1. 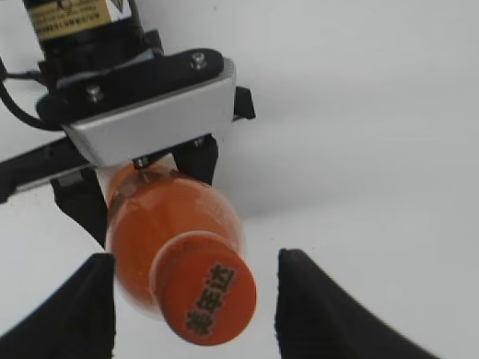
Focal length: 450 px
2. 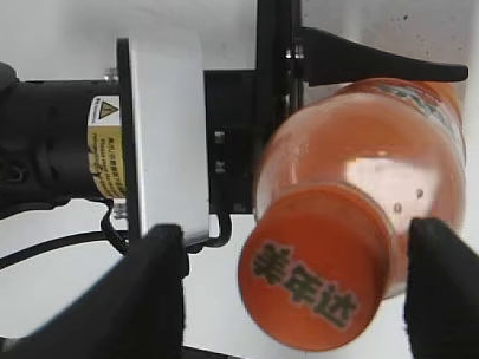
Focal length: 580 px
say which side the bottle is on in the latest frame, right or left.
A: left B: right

B

